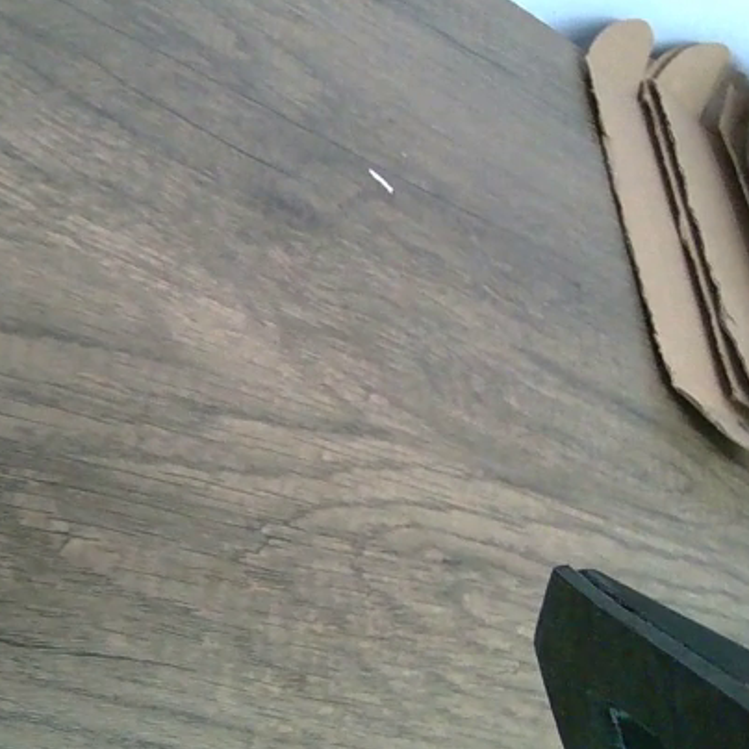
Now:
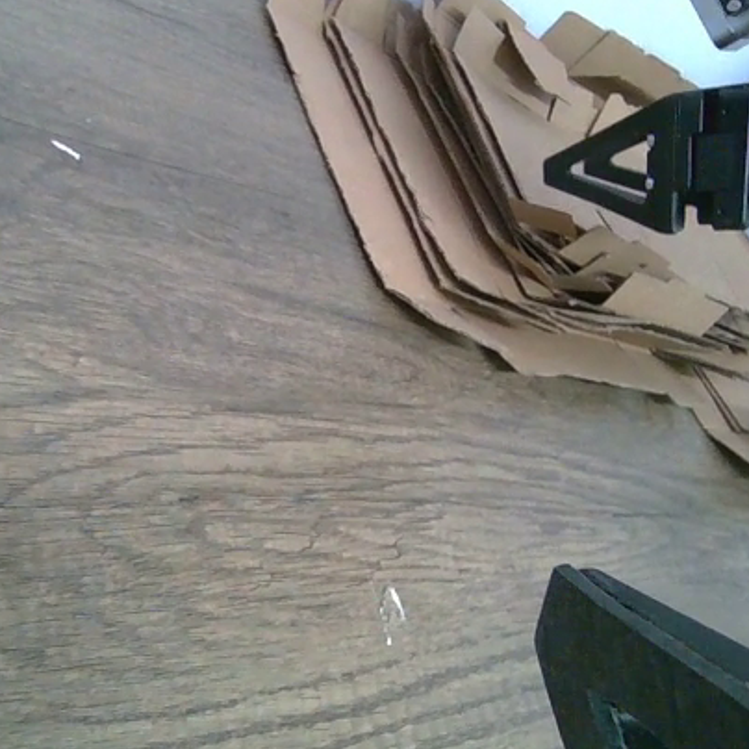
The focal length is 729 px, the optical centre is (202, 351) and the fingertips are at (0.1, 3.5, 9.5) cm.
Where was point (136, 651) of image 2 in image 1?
[385, 703]
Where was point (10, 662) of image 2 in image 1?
[275, 679]
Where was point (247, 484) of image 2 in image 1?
[508, 562]
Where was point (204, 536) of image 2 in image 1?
[462, 604]
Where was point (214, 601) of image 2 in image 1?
[462, 674]
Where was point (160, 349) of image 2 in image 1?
[443, 401]
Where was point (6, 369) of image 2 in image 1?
[306, 391]
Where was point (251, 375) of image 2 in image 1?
[524, 448]
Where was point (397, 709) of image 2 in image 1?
out of view
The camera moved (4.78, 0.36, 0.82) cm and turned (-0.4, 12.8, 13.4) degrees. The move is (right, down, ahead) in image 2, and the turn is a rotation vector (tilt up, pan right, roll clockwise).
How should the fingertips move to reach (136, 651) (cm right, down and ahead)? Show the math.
In image 1: (385, 703)
Lens distortion: small
Without the rotation = (385, 703) rotated by (0.4, -12.8, -13.4) degrees = (291, 651)
Disparity in x = 291 - 136 = 155 px
Pixels from centre = 291 - 202 = 89 px
Depth = (focal length · move right - pixels from centre · move ahead) / disparity = (729 · 4.78 - 89 · 0.82) / 155 = (3484.62 - 72.98) / 155 = 3411.64 / 155 = 22.0 cm
Right of the camera = (x - centre x) · depth / focal length = (136 - 202) · 22.0 / 729 = -2.0 cm
Down from the camera = (y - centre y) · depth / focal length = (651 - 351) · 22.0 / 729 = 9.1 cm
From the fingertips = (right, down, depth) - fingertips = (-2.0, 9.1, 22.0) - (0.1, 3.5, 9.5) = (-2.1, 5.6, 12.5) cm
Would closing now pinch that exact spot? no
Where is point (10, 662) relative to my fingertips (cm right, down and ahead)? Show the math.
In image 1: (275, 679)
Lens distortion: small
Without the rotation = (275, 679) rotated by (0.4, -12.8, -13.4) degrees = (186, 663)
Disparity in x = 186 - 10 = 176 px
Pixels from centre = 186 - 202 = -16 px
Depth = (focal length · move right - pixels from centre · move ahead) / disparity = (729 · 4.78 - (-16) · 0.82) / 176 = (3484.62 - (-13.12)) / 176 = 3497.74 / 176 = 19.9 cm
Right of the camera = (x - centre x) · depth / focal length = (10 - 202) · 19.9 / 729 = -5.2 cm
Down from the camera = (y - centre y) · depth / focal length = (662 - 351) · 19.9 / 729 = 8.5 cm
From the fingertips = (right, down, depth) - fingertips = (-5.2, 8.5, 19.9) - (0.1, 3.5, 9.5) = (-5.3, 5.0, 10.4) cm
Would closing now pinch that exact spot? no
